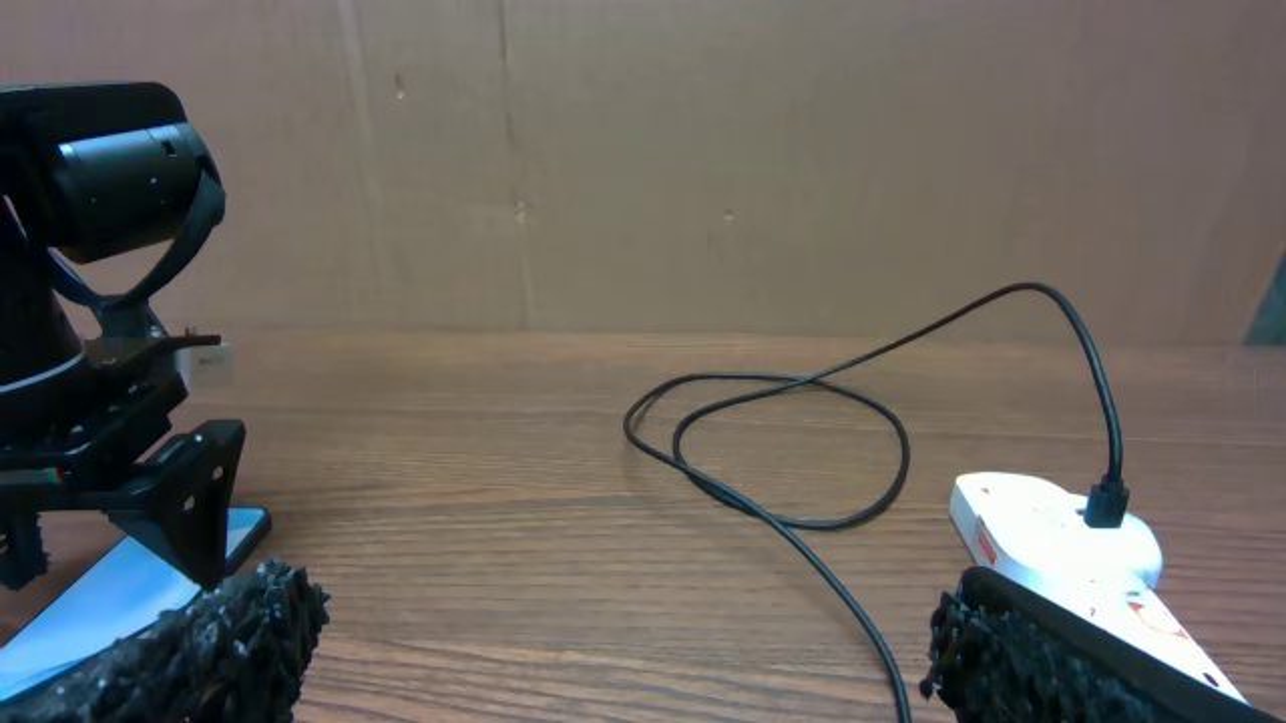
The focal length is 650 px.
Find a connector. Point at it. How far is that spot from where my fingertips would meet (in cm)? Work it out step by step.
Where the fingertips would meet: pixel (635, 598), depth ≈ 9.5 cm
Connector: pixel (1110, 493), depth ≈ 28.1 cm
Forward = object depth − fingertip depth = 28.1 − 9.5 = 18.6 cm
Right of the fingertips ≈ 20.6 cm
Down from the fingertips ≈ 2.3 cm
Straight-line distance = √(forward² + right² + down²) = √(18.6² + 20.6² + 2.3²) = 27.8 cm
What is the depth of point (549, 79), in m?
0.55
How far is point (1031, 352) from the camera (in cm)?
57.5
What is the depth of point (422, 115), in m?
0.57
